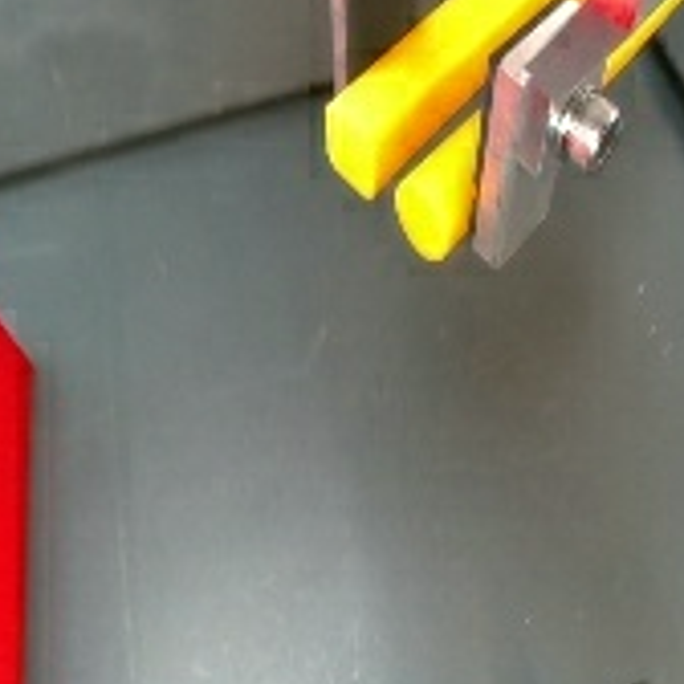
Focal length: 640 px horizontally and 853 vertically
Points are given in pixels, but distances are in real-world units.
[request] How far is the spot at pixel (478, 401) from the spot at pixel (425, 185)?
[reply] Just about 9.8 cm.
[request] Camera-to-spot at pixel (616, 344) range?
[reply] Looks like 22.5 cm.
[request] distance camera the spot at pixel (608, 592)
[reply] Approximately 19.4 cm.
